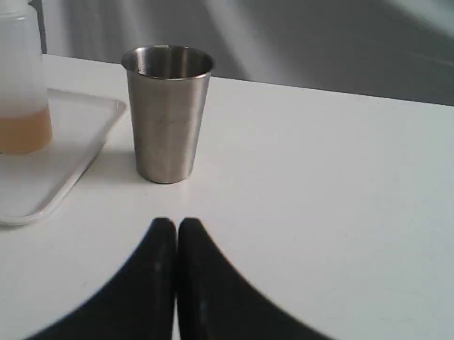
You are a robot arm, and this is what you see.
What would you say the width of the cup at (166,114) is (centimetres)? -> 7.4 centimetres
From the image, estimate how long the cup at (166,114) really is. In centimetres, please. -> 14.9 centimetres
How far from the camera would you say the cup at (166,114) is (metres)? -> 0.411 metres
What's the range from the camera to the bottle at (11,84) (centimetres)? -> 43.5 centimetres
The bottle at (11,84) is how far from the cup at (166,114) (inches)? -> 6.5 inches
